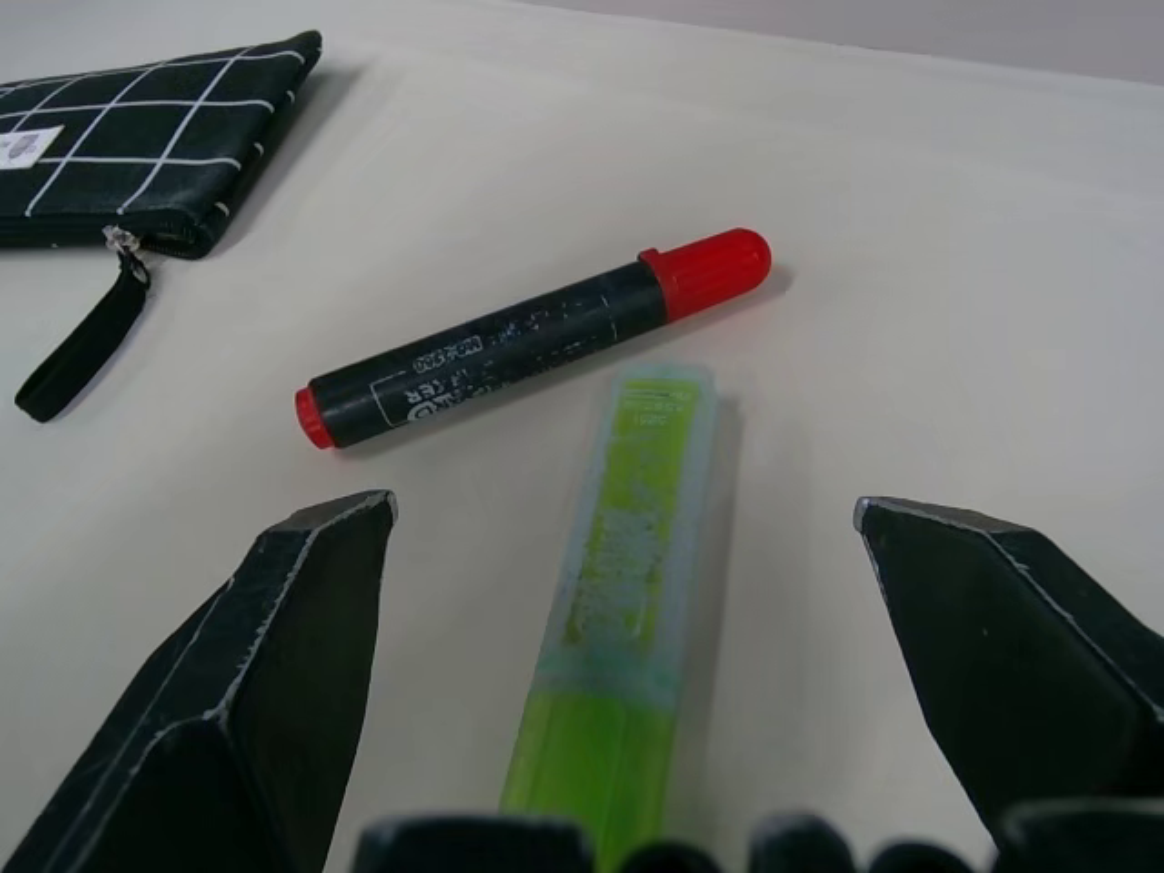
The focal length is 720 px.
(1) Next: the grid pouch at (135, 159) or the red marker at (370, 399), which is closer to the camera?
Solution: Closer: the red marker
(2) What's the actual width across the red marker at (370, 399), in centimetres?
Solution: Best guess: 1.9 centimetres.
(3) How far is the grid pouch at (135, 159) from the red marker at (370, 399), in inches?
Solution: About 6.7 inches.
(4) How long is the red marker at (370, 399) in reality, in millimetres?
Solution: I make the red marker at (370, 399) about 126 millimetres.
